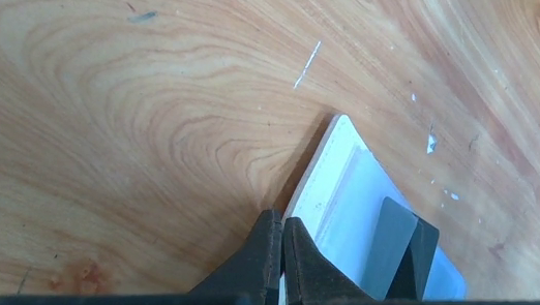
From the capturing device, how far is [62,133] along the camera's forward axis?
11.6 centimetres

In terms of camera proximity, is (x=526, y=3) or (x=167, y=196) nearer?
(x=167, y=196)

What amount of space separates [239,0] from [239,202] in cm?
6.6

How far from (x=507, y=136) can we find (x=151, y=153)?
0.243m

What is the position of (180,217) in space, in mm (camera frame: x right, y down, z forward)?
(-28, 20, 139)

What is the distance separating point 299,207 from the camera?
15.9 centimetres

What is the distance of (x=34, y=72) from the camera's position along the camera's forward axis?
11.1 centimetres

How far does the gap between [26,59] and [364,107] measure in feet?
0.420

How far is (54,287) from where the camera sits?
0.385 feet

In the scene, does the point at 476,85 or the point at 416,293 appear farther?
the point at 476,85

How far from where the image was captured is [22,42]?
0.359ft

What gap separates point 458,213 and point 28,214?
0.717ft

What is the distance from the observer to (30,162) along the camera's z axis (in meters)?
0.112

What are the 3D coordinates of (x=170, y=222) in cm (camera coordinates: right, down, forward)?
(-3.0, 2.2, 13.7)

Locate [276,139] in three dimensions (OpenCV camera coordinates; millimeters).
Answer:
(3, -5, 161)

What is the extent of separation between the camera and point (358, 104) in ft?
0.617

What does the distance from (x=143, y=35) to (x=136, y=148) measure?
3.2 cm

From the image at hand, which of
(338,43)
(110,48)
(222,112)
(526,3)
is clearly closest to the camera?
(110,48)

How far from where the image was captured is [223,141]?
14.7 centimetres

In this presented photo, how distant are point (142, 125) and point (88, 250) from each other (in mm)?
37

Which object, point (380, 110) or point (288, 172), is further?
point (380, 110)

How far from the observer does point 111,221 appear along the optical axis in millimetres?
126

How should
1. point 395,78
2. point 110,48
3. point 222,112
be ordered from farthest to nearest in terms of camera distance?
point 395,78
point 222,112
point 110,48
